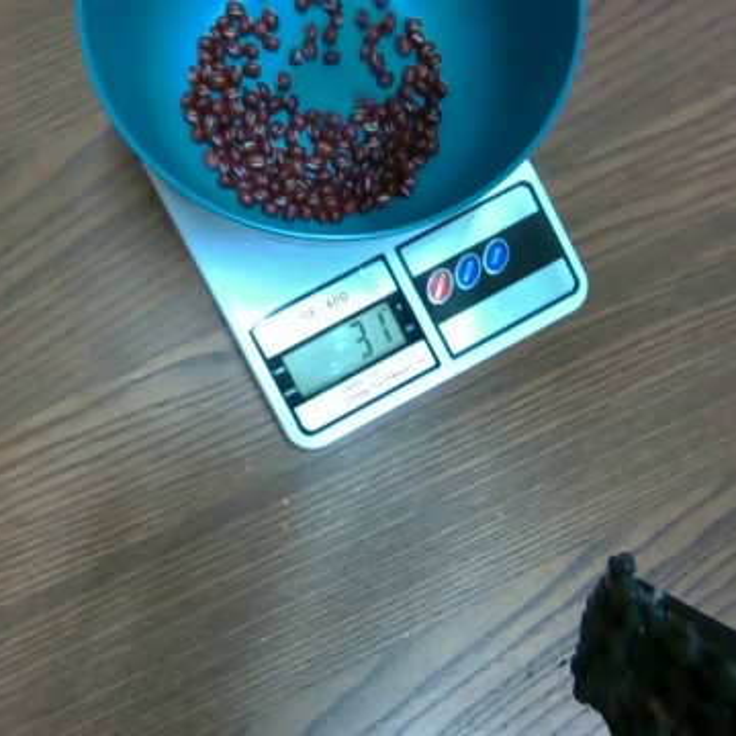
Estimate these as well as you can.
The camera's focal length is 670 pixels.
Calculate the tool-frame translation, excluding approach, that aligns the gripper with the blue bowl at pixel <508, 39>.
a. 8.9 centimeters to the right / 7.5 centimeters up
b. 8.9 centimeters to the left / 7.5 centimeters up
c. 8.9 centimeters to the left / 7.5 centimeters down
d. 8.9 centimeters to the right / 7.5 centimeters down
a. 8.9 centimeters to the right / 7.5 centimeters up
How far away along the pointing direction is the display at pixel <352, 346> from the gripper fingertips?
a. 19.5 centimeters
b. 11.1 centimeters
a. 19.5 centimeters
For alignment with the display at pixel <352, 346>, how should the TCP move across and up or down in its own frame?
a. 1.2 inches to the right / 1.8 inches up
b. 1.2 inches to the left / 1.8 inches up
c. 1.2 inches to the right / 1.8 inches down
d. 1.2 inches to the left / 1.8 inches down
c. 1.2 inches to the right / 1.8 inches down
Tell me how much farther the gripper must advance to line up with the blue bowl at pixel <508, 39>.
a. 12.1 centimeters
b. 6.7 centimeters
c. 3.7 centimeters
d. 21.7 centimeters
d. 21.7 centimeters
